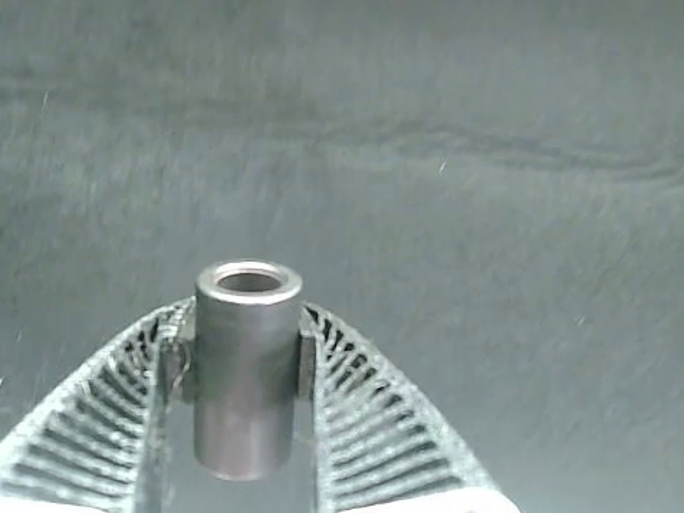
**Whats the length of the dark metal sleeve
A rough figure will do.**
0.04 meters

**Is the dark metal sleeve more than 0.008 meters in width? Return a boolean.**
true

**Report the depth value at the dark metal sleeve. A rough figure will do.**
0.12 meters

